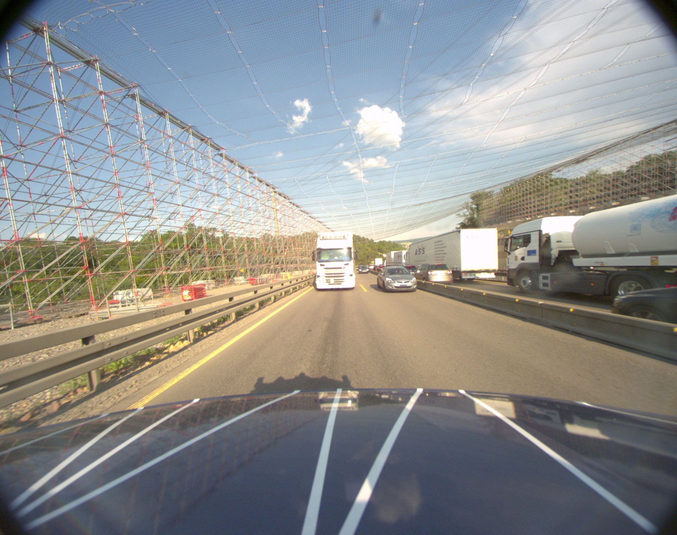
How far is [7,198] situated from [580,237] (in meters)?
25.0

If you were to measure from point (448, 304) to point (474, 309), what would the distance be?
1.11 metres

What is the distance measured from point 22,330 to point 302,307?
12699 millimetres

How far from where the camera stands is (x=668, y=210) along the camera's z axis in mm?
6349

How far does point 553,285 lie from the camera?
9348mm

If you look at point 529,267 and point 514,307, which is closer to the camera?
point 514,307

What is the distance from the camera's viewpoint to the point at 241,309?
7.07m

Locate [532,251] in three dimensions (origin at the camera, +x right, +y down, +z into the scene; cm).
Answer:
(850, -82, 1049)

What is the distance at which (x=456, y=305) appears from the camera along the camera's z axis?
9.13m

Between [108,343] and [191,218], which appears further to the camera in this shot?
[191,218]

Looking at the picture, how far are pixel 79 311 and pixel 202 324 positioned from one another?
58.4 ft

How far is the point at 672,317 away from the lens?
3.87 meters

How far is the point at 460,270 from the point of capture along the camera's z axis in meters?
17.0

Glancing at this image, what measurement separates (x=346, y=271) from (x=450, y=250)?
883cm

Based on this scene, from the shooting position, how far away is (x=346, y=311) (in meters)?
8.74

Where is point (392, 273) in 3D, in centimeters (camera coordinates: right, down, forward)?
(339, 20, 1535)

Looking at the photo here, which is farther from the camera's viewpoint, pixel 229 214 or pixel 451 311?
pixel 229 214

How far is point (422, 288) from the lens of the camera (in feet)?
46.6

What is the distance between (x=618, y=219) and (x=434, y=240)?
47.4 ft

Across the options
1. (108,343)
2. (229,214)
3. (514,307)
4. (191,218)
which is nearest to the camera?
(108,343)

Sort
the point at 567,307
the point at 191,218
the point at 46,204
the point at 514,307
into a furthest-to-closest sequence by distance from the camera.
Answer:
the point at 191,218
the point at 46,204
the point at 567,307
the point at 514,307

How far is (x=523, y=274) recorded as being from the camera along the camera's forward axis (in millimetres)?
11281

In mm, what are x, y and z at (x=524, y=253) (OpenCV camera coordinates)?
(8499, -756, 10925)
